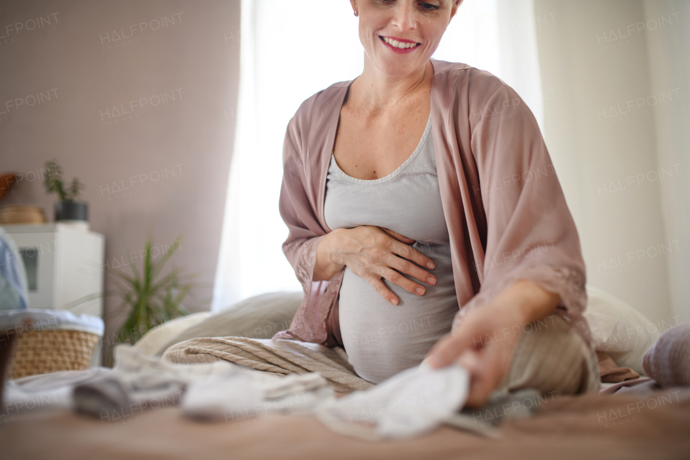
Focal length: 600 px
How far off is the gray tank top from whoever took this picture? 106.5 cm
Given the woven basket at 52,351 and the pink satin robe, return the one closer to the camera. The pink satin robe
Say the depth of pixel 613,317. 148.0 cm
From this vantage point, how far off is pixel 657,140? 222.3 cm
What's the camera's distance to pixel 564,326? 73.4 cm
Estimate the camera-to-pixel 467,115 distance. 100.8 cm
